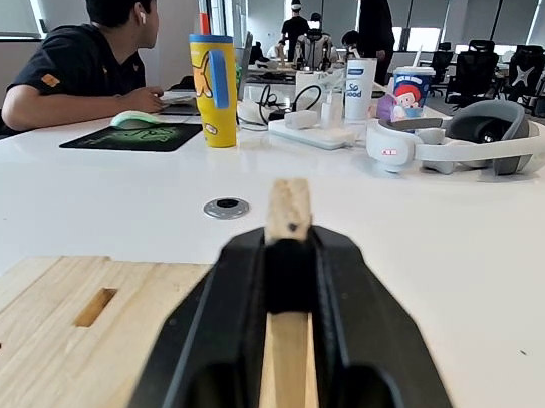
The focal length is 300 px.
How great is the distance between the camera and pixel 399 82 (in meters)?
0.75

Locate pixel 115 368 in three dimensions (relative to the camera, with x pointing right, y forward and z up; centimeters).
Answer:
(-8.3, 15.9, -8.7)

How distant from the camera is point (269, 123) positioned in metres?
0.79

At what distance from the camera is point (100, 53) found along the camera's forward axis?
3.221 feet

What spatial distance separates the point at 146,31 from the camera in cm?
105.7

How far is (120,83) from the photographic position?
1.07 metres

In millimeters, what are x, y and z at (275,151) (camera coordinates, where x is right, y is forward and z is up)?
(7, 639, 108)

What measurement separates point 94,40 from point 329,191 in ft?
3.08

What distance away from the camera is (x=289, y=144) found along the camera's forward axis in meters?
0.69

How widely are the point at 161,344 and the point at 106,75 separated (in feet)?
3.77

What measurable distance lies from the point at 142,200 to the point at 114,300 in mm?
229

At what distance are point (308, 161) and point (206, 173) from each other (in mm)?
194

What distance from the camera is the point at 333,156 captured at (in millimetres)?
612

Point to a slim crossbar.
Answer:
(286, 202)

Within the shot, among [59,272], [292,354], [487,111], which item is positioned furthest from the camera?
[487,111]

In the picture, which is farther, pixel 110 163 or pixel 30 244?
pixel 110 163

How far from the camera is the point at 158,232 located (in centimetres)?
33.8

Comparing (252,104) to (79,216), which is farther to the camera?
(252,104)
